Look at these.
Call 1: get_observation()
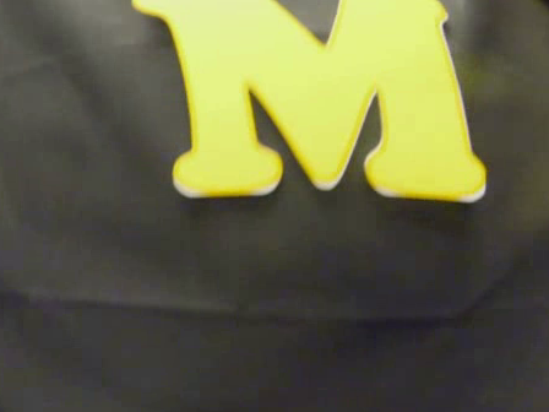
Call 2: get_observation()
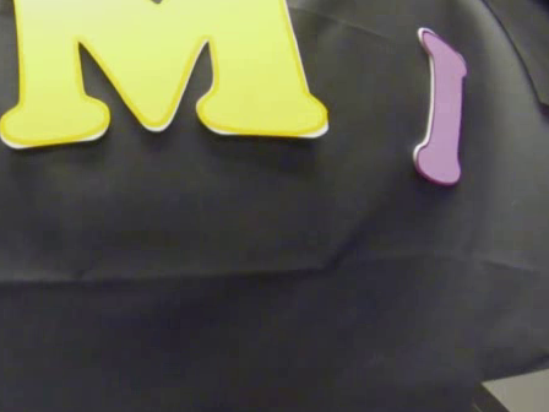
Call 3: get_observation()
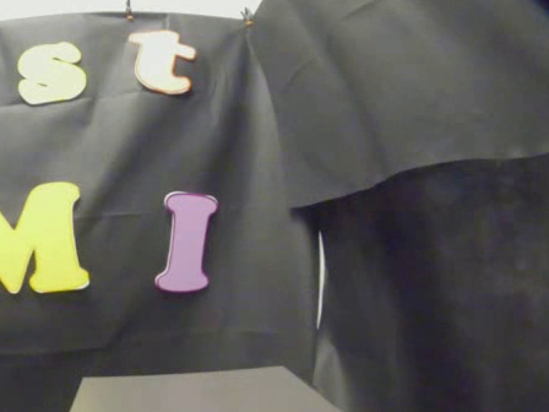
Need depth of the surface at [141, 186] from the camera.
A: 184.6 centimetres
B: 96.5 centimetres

B

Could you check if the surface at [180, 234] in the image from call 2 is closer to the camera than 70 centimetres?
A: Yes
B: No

A

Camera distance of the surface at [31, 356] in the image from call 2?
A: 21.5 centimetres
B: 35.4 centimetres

B

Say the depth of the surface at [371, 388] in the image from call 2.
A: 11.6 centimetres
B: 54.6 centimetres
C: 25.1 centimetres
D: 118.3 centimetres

B

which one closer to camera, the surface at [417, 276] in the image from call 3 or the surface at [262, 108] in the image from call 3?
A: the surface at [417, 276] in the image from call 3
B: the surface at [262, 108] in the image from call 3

A

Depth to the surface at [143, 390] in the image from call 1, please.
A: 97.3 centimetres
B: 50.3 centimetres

B

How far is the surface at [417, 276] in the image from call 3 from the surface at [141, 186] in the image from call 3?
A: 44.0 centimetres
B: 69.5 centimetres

B

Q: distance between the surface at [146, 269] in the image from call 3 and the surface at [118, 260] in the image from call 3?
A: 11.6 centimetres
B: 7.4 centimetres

B

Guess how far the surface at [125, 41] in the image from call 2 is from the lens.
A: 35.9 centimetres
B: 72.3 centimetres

A

